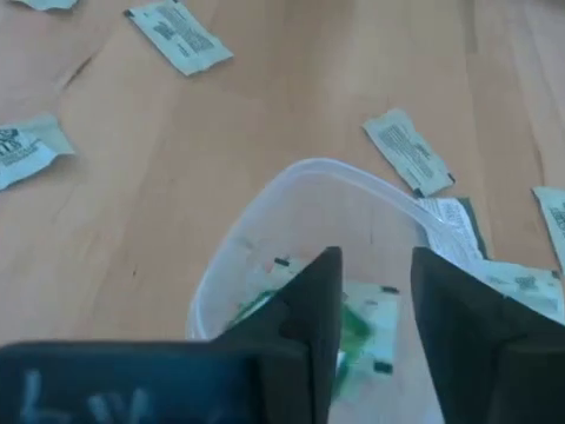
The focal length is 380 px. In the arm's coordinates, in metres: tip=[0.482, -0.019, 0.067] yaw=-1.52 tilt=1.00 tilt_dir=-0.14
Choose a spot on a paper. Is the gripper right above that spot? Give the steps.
Paper: at (406, 151)
Where the gripper would land: (318, 341)
Gap right in the image: about 0.049 m
Gap up in the image: about 0.117 m
Image right, in the arm's axes = (cos(yaw), sin(yaw)) = (cos(-1.52), sin(-1.52)) = (0.051, -0.999)
Image up, in the arm's axes = (-sin(yaw), cos(yaw)) = (0.999, 0.051)
Move = gap right * image right + gap up * image up = 0.049 * (0.051, -0.999) + 0.117 * (0.999, 0.051) = (0.119, -0.043) m
Target = tip + move = (0.482, -0.019) + (0.119, -0.043) = (0.601, -0.062) m
Distance to move = sqrt(0.119^2 + (-0.043)^2) = 0.127 m
Lined up (within 0.02 m)? 0.127 >= 0.02, so no
